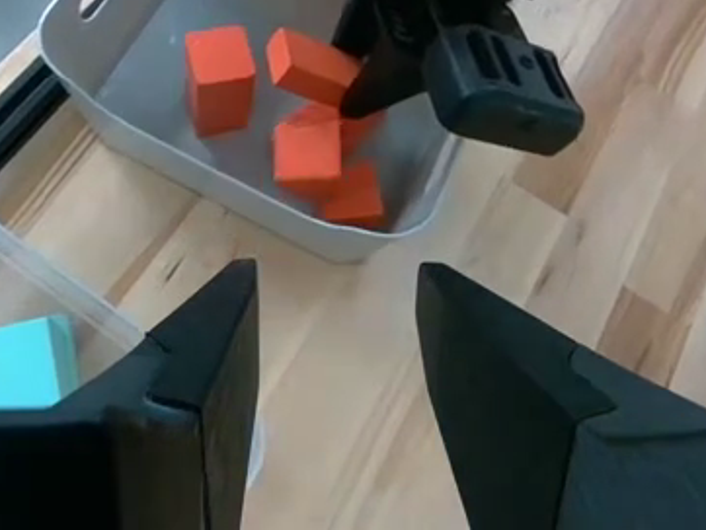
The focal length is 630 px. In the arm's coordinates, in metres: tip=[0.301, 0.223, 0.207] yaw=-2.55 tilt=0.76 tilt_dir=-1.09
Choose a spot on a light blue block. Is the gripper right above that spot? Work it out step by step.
Light blue block: pixel (28, 357)
Going straight down, the gripper lands at: (276, 399)
Error right in the image ≈ -0.105 m
Error up in the image ≈ 0.011 m
Image right, in the arm's axes = (cos(yaw), sin(yaw)) = (cos(-2.55), sin(-2.55)) = (-0.830, -0.558)
Image up, in the arm's axes = (-sin(yaw), cos(yaw)) = (0.558, -0.830)
Move = error right × image right + error up × image up = -0.105 × (-0.830, -0.558) + 0.011 × (0.558, -0.830) = (0.093, 0.049) m
Goal = tip + move = (0.301, 0.223) + (0.093, 0.049) = (0.394, 0.272) m
Distance to move = √(0.093² + 0.049²) = 0.105 m
Lined up (within 0.02 m)? 0.105 ≥ 0.02, so no
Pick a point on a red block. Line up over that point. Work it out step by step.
Red block: pixel (219, 51)
Going straight down, the gripper lands at: (276, 399)
Error right in the image ≈ -0.033 m
Error up in the image ≈ 0.153 m
Image right, in the arm's axes = (cos(yaw), sin(yaw)) = (cos(-2.55), sin(-2.55)) = (-0.830, -0.558)
Image up, in the arm's axes = (-sin(yaw), cos(yaw)) = (0.558, -0.830)
Move = error right × image right + error up × image up = -0.033 × (-0.830, -0.558) + 0.153 × (0.558, -0.830) = (0.113, -0.109) m
Goal = tip + move = (0.301, 0.223) + (0.113, -0.109) = (0.414, 0.114) m
Distance to move = √(0.113² + (-0.109)²) = 0.157 m
Lined up to begin with (within 0.02 m)? 0.157 ≥ 0.02, so no
